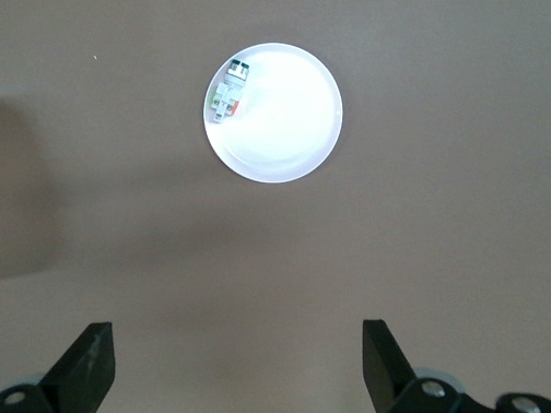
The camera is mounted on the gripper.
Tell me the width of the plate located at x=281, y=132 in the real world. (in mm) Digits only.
183
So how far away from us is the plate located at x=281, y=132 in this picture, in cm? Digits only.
58.0
